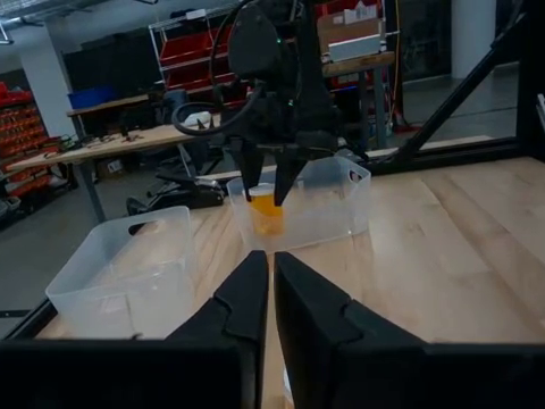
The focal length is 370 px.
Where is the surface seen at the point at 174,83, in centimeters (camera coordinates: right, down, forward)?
(-101.6, -124.5, 371.5)

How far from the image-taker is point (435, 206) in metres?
0.59

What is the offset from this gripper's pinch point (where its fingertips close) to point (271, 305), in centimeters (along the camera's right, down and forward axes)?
(-0.2, 9.4, 30.8)

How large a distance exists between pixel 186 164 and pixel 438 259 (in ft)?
9.61

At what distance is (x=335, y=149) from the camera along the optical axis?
46.7 cm

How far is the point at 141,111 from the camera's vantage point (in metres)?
3.28

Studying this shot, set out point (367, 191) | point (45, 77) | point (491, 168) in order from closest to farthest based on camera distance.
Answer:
point (367, 191), point (491, 168), point (45, 77)

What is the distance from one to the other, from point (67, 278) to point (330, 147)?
34.8cm

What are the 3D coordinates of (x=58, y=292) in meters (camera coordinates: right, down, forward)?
(-0.231, 0.095, 0.375)

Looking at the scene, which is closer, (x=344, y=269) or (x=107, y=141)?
(x=344, y=269)

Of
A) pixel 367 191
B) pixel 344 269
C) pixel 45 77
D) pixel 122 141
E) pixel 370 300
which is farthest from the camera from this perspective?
pixel 45 77

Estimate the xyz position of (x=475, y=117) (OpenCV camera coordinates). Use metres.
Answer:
(1.988, -0.857, 3.785)

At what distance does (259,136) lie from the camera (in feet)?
1.58

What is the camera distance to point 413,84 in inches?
210.21

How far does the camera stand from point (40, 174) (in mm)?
4031

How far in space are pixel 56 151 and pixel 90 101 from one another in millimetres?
2005

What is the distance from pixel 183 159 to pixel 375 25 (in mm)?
1793

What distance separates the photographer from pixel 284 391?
1.012ft

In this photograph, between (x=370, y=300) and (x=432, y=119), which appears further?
(x=432, y=119)

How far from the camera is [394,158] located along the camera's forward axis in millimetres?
749

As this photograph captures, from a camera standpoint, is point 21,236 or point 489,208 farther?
point 21,236

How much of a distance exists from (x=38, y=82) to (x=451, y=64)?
5588 millimetres

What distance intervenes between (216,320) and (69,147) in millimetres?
3081

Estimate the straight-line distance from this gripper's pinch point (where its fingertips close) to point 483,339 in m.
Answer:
0.30

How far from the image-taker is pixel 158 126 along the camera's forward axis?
305.5 cm

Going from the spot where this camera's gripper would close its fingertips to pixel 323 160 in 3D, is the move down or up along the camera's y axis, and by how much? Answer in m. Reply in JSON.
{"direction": "up", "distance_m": 0.098}

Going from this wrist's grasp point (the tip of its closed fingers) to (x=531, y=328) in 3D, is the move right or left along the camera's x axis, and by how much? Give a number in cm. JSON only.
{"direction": "right", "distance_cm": 22.5}
